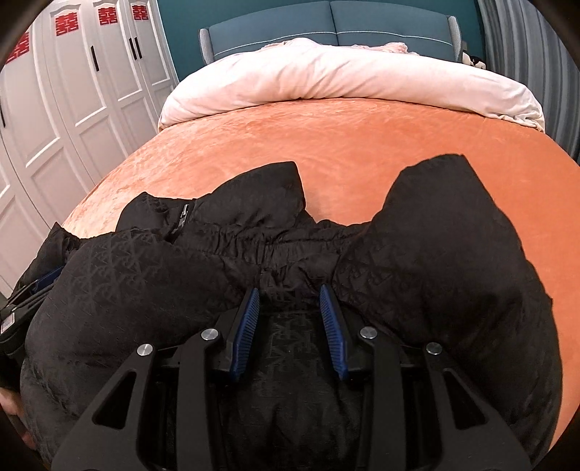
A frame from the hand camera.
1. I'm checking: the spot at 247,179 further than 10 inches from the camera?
No.
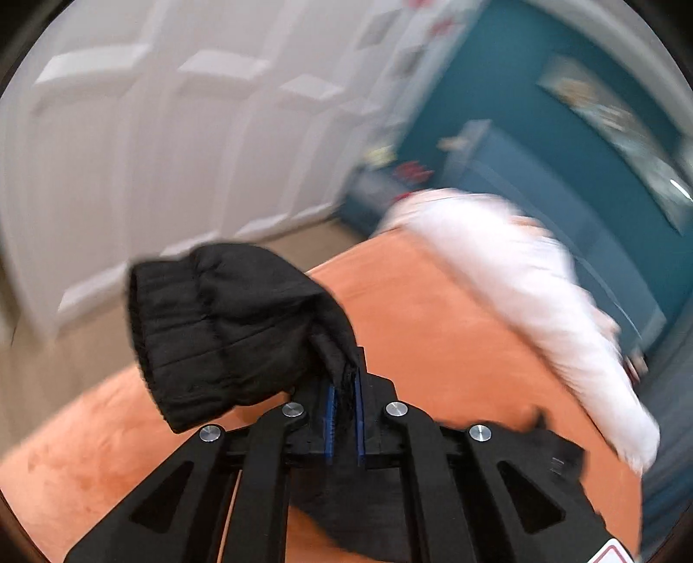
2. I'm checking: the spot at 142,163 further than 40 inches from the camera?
No.
